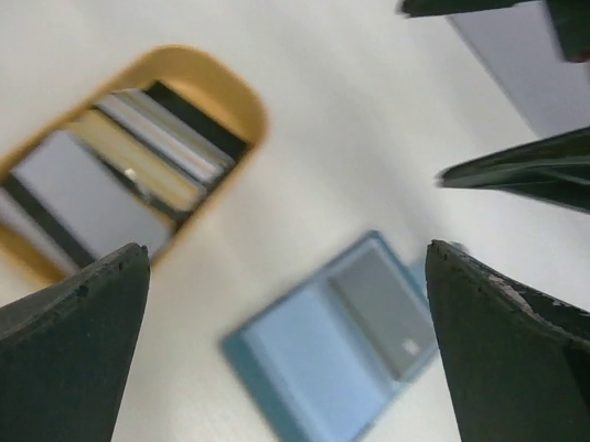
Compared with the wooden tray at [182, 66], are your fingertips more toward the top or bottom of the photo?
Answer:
bottom
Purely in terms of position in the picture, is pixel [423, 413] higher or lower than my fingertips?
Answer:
lower
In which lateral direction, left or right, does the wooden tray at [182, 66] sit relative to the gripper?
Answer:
left
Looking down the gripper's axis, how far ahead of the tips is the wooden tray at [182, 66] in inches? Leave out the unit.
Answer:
8.5
